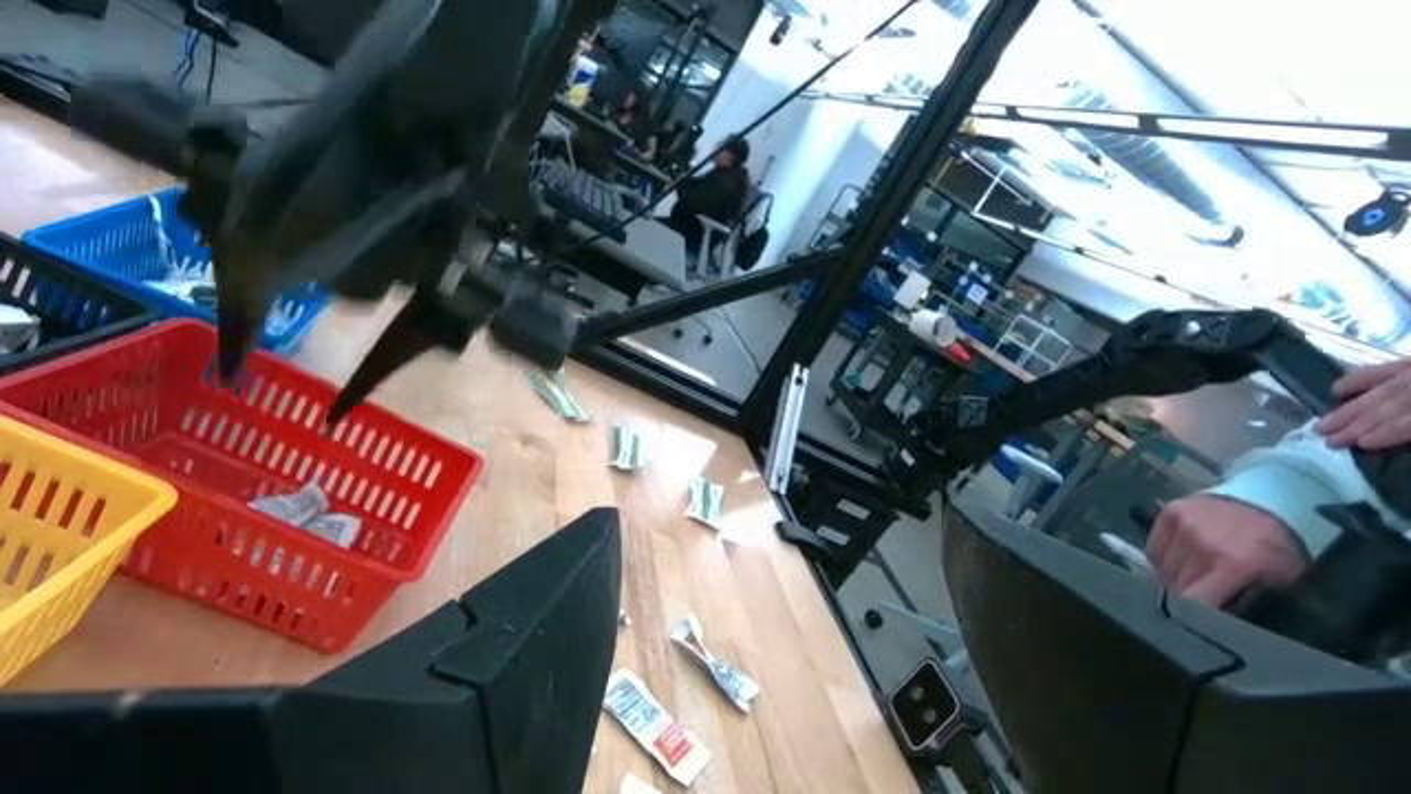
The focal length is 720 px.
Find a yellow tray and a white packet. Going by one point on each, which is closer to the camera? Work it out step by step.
Yellow tray: pixel (80, 503), depth ~ 23.1 cm
White packet: pixel (737, 684), depth ~ 40.2 cm
Comparison: 23.1 < 40.2
Answer: yellow tray
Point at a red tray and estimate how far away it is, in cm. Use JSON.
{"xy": [128, 398], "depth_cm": 30.3}
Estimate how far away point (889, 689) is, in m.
0.485
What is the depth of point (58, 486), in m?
0.229
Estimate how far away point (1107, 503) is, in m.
2.394
